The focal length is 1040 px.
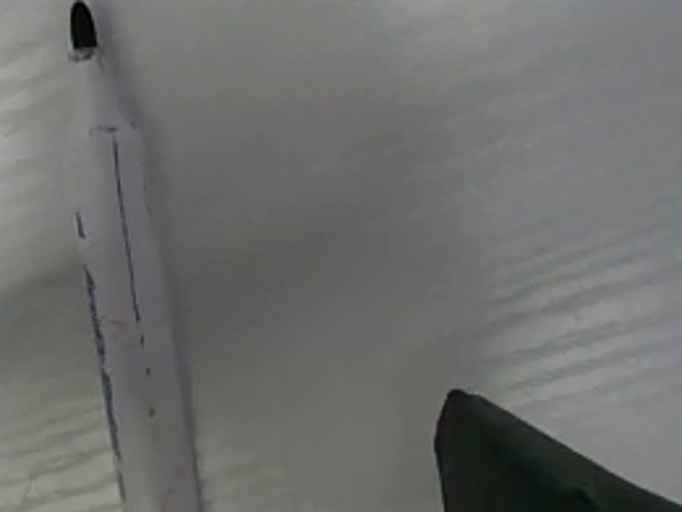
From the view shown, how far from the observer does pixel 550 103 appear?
0.548 feet

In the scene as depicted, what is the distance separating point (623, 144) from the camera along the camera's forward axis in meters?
0.169

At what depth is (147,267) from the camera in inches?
6.54

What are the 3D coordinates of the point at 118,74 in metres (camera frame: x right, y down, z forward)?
(-0.035, -0.029, 0.160)

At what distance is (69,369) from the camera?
17.0 cm

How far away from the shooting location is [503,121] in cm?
16.7

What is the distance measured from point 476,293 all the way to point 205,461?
53 mm

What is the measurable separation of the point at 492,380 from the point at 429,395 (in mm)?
10

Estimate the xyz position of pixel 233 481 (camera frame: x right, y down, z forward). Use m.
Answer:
(-0.019, 0.039, 0.177)

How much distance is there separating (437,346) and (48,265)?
0.214 ft

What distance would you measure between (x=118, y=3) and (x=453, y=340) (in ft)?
0.250

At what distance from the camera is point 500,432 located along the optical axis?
130 millimetres

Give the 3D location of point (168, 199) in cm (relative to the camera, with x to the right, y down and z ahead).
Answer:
(-2.8, -0.9, 16.4)

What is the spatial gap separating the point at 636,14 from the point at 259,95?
0.190ft

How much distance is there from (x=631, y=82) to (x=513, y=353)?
0.152 ft

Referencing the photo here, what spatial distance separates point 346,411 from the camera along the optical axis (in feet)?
0.575

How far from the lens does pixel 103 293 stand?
167 mm

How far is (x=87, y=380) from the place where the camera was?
0.559 feet
